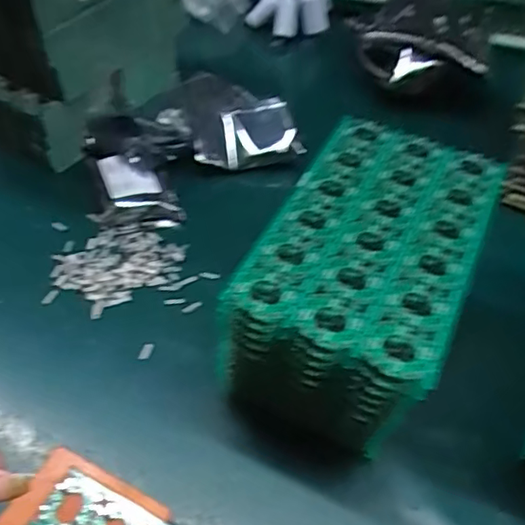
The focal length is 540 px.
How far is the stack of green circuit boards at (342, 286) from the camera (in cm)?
39.3
